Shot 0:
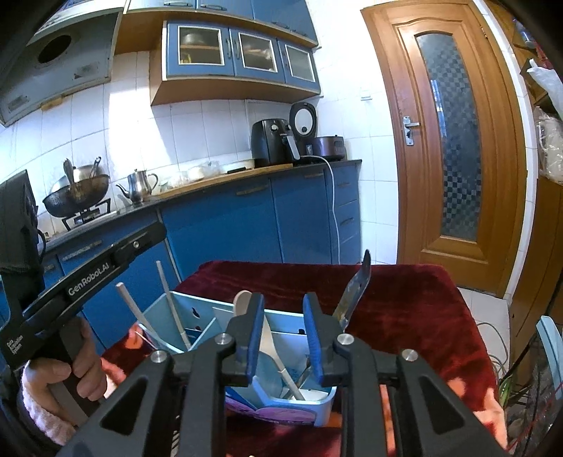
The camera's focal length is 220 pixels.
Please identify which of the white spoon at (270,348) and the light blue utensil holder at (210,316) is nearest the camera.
the white spoon
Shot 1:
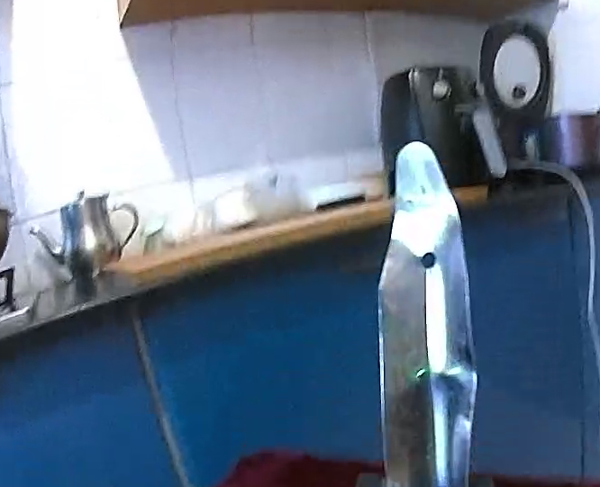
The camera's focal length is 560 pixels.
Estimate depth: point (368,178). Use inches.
about 45.3 inches
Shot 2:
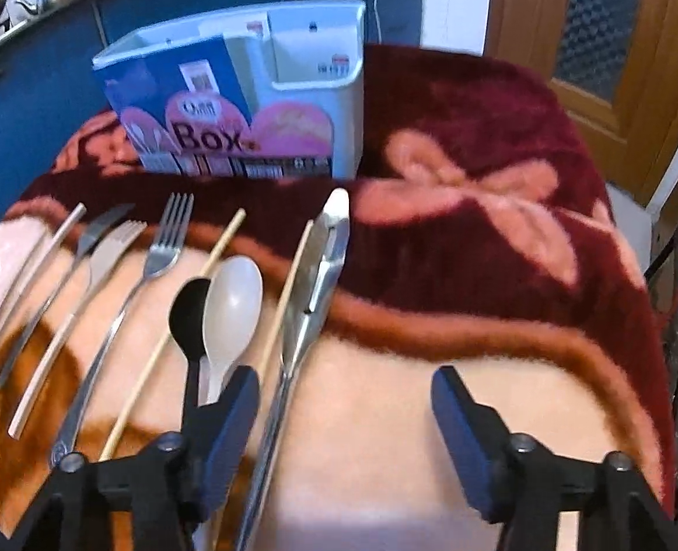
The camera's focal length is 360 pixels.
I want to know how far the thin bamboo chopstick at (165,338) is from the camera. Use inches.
about 6.5 inches
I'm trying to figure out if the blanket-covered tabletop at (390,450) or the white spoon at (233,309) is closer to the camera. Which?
the blanket-covered tabletop
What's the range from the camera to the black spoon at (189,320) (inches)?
about 6.3 inches
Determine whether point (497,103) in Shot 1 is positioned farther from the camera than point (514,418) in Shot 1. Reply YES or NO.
YES
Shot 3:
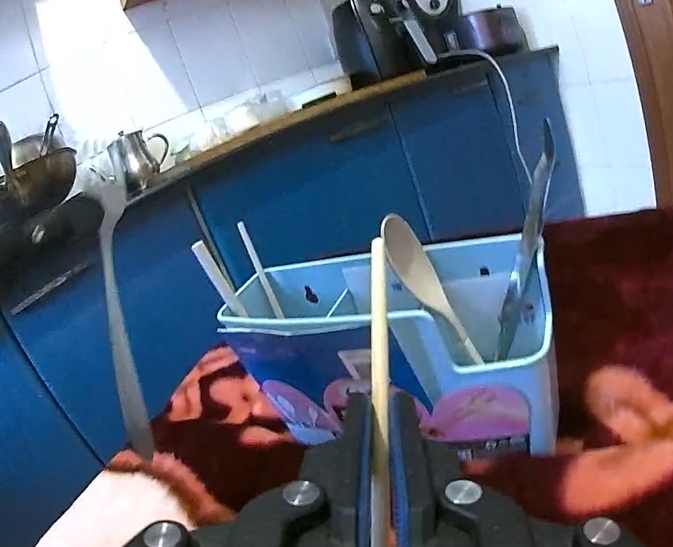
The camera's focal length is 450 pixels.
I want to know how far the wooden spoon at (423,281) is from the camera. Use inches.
about 9.4 inches
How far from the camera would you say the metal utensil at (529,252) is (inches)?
about 8.2 inches
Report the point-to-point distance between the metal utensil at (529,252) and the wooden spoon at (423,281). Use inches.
about 2.3 inches
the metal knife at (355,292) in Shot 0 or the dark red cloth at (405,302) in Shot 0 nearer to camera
the metal knife
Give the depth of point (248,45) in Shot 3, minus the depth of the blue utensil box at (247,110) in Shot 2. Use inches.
41.4 inches
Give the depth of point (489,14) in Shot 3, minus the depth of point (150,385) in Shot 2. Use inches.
40.0 inches
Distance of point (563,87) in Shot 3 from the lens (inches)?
about 51.1 inches
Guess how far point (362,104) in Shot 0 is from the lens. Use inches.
about 44.3 inches
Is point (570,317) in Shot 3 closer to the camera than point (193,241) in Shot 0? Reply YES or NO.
YES
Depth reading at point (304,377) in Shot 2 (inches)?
about 6.0 inches
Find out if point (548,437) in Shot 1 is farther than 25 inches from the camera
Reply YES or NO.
YES
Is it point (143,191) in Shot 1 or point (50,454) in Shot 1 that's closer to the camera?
point (50,454) in Shot 1
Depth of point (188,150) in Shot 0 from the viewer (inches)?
about 42.0 inches
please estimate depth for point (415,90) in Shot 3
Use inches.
about 38.1 inches
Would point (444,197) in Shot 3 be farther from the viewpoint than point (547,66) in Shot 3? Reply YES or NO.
NO
